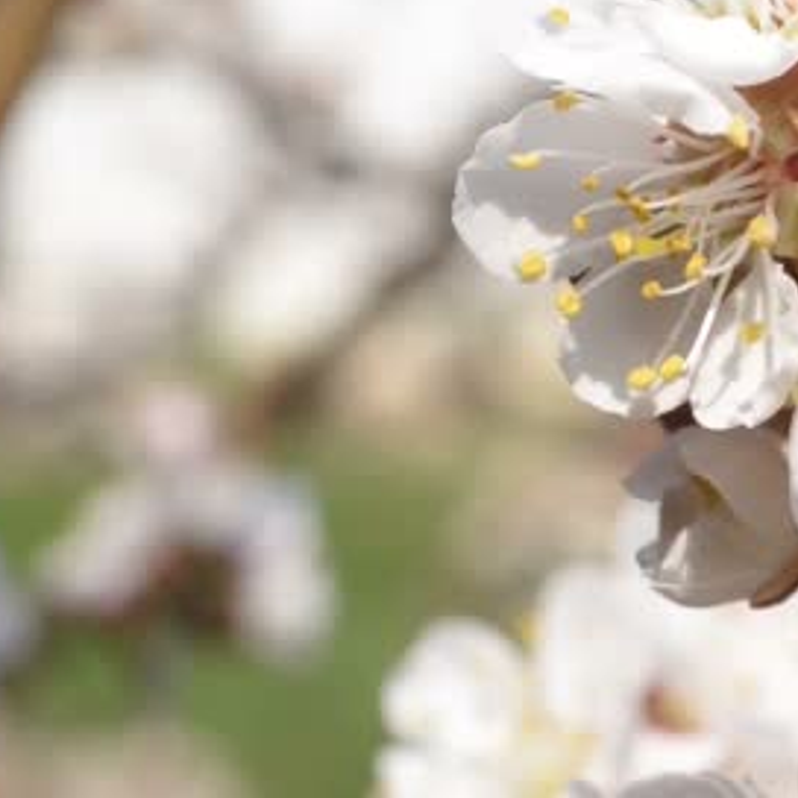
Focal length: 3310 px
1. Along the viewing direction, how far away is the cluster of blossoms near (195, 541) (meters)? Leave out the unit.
0.505
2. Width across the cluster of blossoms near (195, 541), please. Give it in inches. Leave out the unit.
1.6
